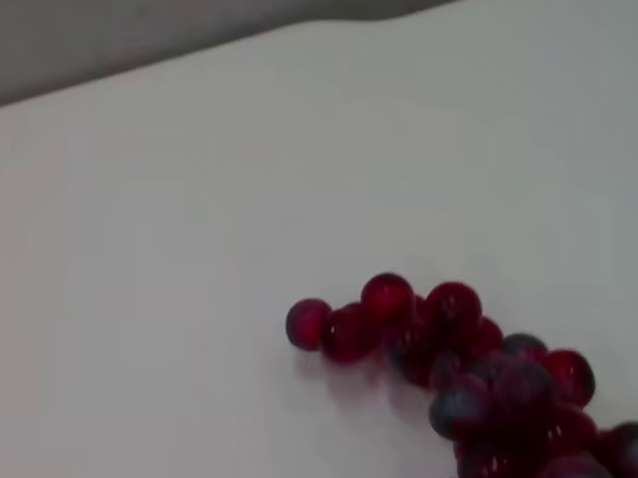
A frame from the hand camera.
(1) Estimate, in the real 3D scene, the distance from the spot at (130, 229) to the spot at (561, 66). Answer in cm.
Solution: 20.5 cm
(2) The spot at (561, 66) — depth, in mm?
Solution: 400 mm
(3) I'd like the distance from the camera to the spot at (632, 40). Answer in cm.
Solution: 40.4 cm
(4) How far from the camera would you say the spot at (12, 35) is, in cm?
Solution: 43.6 cm
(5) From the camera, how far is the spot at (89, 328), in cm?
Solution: 34.1 cm
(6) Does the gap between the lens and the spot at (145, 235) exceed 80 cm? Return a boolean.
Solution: False
